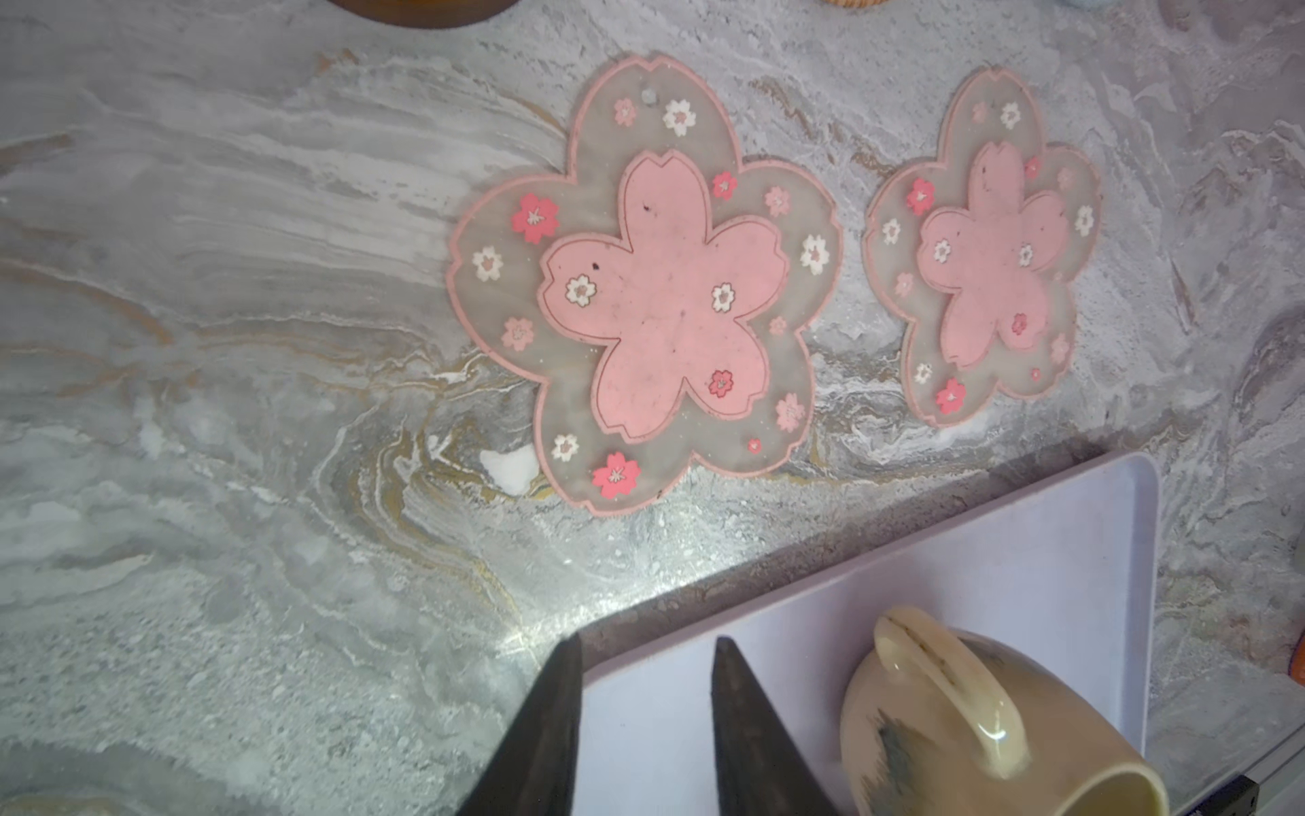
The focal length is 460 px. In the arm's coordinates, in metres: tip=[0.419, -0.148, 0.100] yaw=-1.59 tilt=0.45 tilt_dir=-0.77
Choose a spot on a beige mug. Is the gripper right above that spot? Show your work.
Beige mug: pixel (967, 735)
Going straight down, the gripper lands at: (570, 509)
Error right in the picture ≈ 0.130 m
Error up in the picture ≈ -0.072 m
Picture right, in the arm's axes = (cos(yaw), sin(yaw)) = (cos(-1.59), sin(-1.59)) = (-0.019, -1.000)
Picture up, in the arm's axes = (-sin(yaw), cos(yaw)) = (1.000, -0.019)
Move = error right × picture right + error up × picture up = 0.130 × (-0.019, -1.000) + (-0.072) × (1.000, -0.019) = (-0.074, -0.129) m
New position = tip + move = (0.419, -0.148) + (-0.074, -0.129) = (0.345, -0.277) m
Distance to move = √((-0.074)² + (-0.129)²) = 0.149 m
Lined up (within 0.02 m)? 0.149 ≥ 0.02, so no
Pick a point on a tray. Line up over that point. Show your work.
Tray: pixel (1035, 570)
Going straight down, the gripper lands at: (570, 509)
Error right in the picture ≈ 0.272 m
Error up in the picture ≈ -0.067 m
Picture right, in the arm's axes = (cos(yaw), sin(yaw)) = (cos(-1.59), sin(-1.59)) = (-0.019, -1.000)
Picture up, in the arm's axes = (-sin(yaw), cos(yaw)) = (1.000, -0.019)
Move = error right × picture right + error up × picture up = 0.272 × (-0.019, -1.000) + (-0.067) × (1.000, -0.019) = (-0.072, -0.271) m
New position = tip + move = (0.419, -0.148) + (-0.072, -0.271) = (0.347, -0.419) m
Distance to move = √((-0.072)² + (-0.271)²) = 0.280 m
Lined up before moving (within 0.02 m)? 0.280 ≥ 0.02, so no
